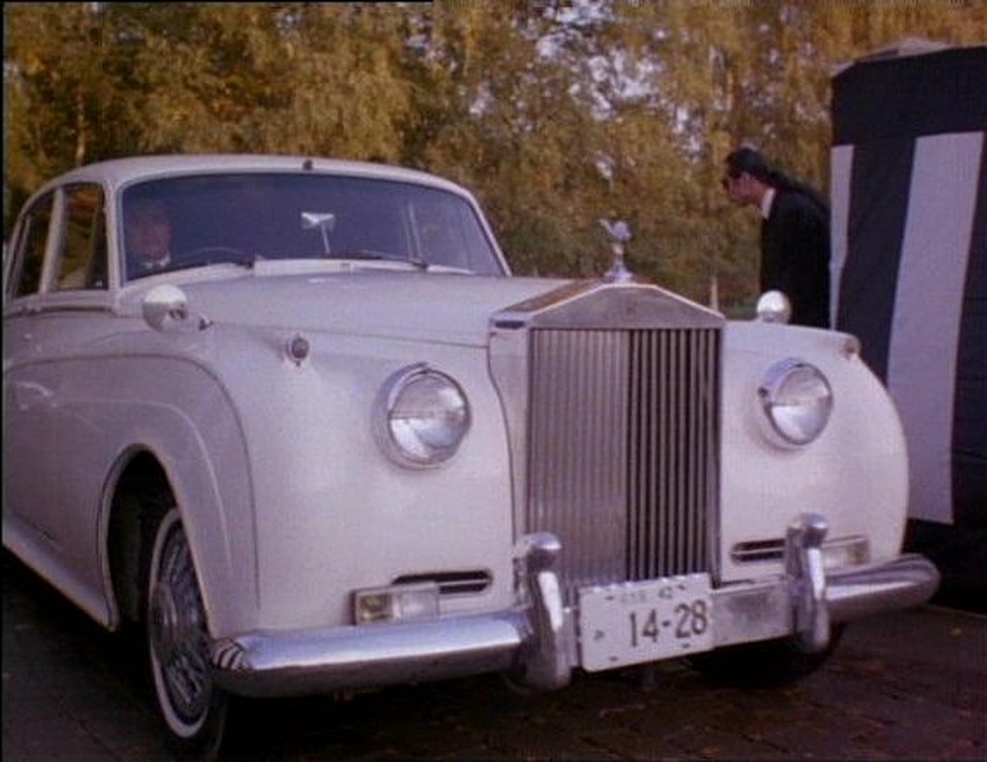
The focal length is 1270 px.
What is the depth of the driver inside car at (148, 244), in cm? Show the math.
Edge pixels: (146, 200), (150, 275)
Actual size: about 25.1 cm
Apparent size = sqrt((150 - 146)^2 + (275 - 200)^2) = 75 px
Depth = focal length * actual size / apparent size = 1270 * 25.1 / 75 = 425.0 cm
